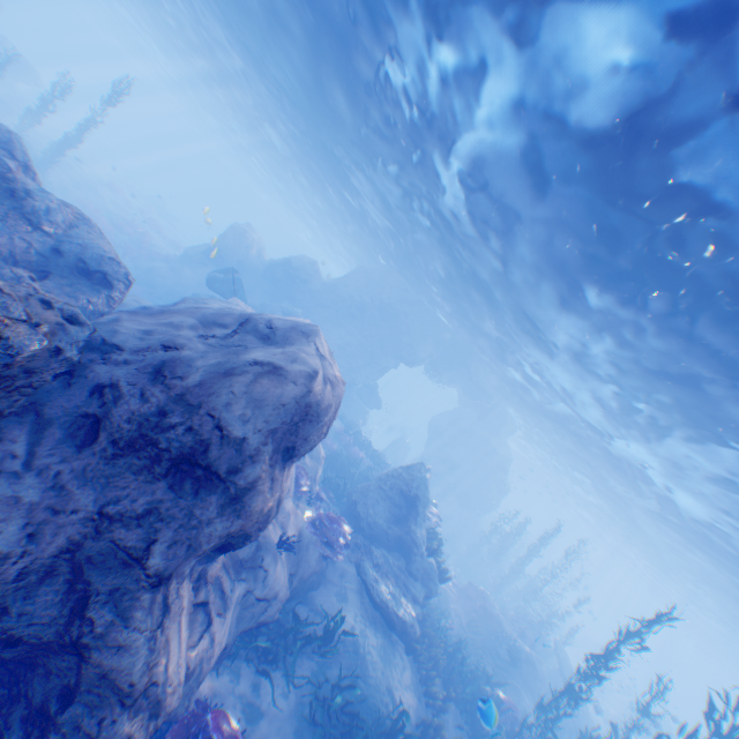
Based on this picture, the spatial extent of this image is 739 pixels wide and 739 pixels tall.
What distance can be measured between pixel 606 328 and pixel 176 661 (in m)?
14.3

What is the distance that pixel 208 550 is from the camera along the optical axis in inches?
193

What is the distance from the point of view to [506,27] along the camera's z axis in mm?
7504

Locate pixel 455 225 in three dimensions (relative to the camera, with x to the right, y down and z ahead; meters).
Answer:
(3.67, -6.13, 15.77)

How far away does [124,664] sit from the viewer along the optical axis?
13.4ft

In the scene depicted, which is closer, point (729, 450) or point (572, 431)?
point (729, 450)

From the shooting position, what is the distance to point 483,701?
694cm

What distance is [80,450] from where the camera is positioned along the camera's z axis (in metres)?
4.50

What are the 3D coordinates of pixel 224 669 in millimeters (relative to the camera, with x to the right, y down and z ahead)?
(-3072, 6351, 7832)

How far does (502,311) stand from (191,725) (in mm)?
18203

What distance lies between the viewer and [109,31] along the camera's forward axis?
5881cm

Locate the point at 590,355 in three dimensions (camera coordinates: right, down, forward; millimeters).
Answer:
(8981, -586, 15008)

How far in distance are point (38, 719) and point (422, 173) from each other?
659 inches

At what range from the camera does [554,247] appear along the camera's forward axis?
38.1 ft

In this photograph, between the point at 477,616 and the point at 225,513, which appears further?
the point at 477,616

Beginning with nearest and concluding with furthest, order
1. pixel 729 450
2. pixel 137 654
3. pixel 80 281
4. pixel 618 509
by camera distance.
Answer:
pixel 137 654, pixel 80 281, pixel 729 450, pixel 618 509

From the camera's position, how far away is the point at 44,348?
380 centimetres

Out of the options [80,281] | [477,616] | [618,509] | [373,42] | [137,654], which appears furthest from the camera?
[618,509]

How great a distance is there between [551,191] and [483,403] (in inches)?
1032

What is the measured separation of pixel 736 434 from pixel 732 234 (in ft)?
25.7

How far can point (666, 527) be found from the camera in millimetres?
24422

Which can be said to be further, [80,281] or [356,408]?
[356,408]

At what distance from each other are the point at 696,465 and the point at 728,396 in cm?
627
